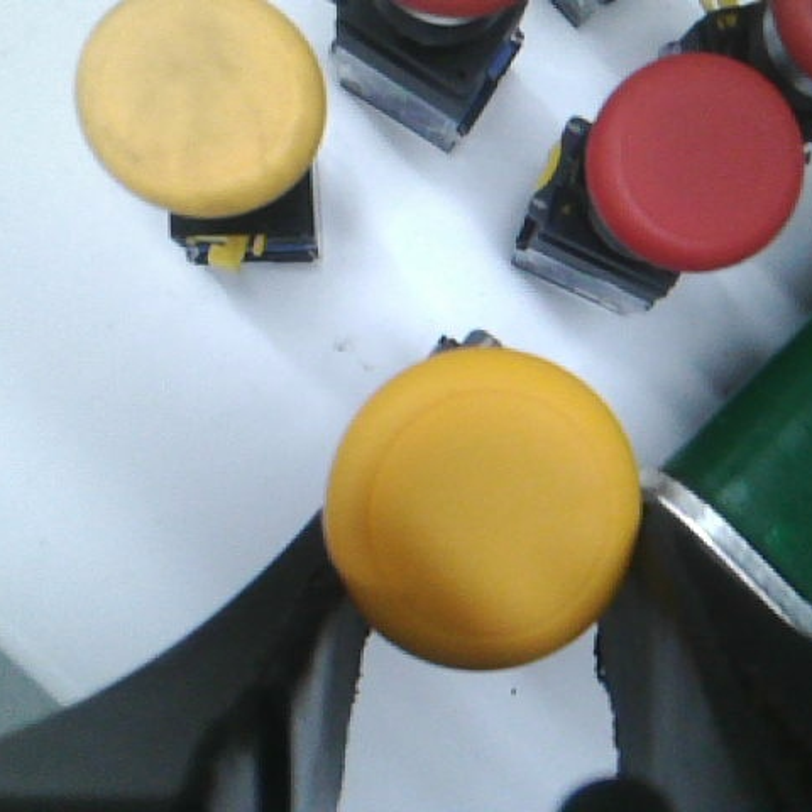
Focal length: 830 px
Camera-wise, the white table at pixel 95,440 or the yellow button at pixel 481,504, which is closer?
the yellow button

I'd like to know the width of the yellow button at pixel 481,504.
about 3.9 cm

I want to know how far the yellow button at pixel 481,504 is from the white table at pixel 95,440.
about 13.6 cm

